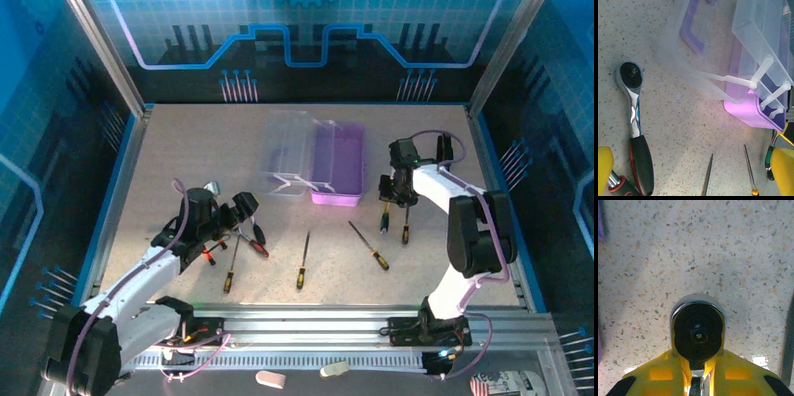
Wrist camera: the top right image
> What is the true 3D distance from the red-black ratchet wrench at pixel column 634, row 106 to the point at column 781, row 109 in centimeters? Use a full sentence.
In the real scene, the red-black ratchet wrench at pixel column 634, row 106 and the point at column 781, row 109 are separated by 23.7 cm, point to point.
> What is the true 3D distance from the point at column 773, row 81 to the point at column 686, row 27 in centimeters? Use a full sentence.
In the real scene, the point at column 773, row 81 and the point at column 686, row 27 are separated by 15.3 cm, point to point.
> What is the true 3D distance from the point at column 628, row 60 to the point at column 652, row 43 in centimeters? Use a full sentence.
In the real scene, the point at column 628, row 60 and the point at column 652, row 43 are separated by 4.4 cm, point to point.
